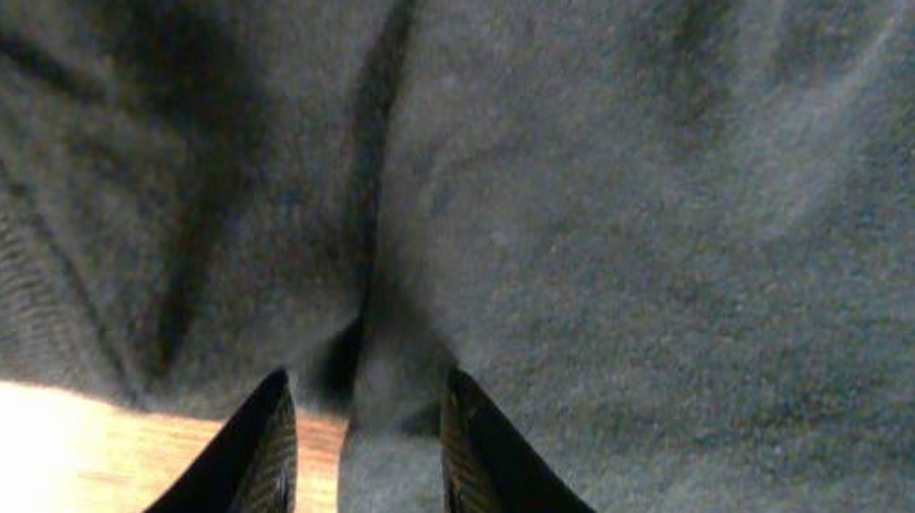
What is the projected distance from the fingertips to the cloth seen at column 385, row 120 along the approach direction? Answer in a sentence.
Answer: It's 2.0 cm.
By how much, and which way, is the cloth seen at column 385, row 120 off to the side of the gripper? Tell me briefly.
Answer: Looks like 0.3 cm right.
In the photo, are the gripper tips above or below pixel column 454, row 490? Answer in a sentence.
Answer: In the photo, the gripper tips are above pixel column 454, row 490.
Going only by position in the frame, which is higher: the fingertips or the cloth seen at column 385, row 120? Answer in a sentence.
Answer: In the frame, the cloth seen at column 385, row 120 appears higher than the fingertips.
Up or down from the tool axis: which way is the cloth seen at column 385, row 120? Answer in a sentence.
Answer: Move up.
